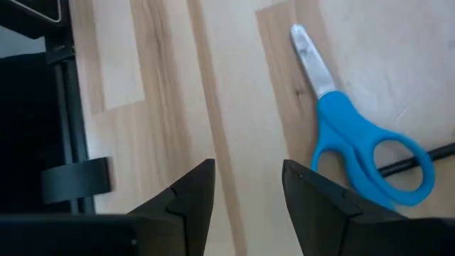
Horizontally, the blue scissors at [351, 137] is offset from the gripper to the right.
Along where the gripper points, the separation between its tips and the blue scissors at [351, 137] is 0.015 m.
